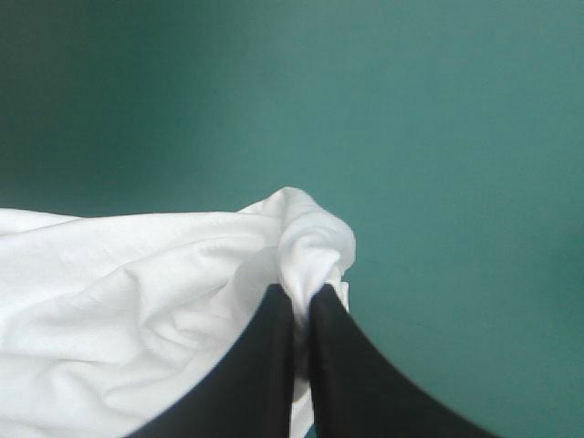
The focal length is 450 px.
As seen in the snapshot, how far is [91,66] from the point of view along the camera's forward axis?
313 mm

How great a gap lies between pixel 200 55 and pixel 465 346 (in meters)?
0.264

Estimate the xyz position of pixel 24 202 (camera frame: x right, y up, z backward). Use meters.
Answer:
(-0.173, -0.003, -0.295)

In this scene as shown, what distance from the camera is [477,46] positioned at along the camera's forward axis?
0.327 m

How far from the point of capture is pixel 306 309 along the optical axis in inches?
4.18

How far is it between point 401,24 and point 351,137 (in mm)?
93

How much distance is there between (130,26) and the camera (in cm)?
31.9

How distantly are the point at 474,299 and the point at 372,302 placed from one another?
67 mm

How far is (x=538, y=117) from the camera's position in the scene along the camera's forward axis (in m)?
0.320

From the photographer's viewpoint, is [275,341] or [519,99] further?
[519,99]

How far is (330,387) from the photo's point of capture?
0.073 m

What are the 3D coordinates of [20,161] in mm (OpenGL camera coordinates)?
(-178, 24, -299)

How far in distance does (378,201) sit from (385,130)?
0.166 ft

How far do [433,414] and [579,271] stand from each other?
29.5 centimetres

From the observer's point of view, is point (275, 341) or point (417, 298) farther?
point (417, 298)

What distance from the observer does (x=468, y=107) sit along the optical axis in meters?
0.319

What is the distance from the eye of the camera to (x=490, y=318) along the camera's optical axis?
29.5 centimetres

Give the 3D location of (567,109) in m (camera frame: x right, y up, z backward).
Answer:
(0.195, 0.062, -0.322)

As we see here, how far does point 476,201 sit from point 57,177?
0.280 metres

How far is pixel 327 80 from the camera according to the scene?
318 millimetres
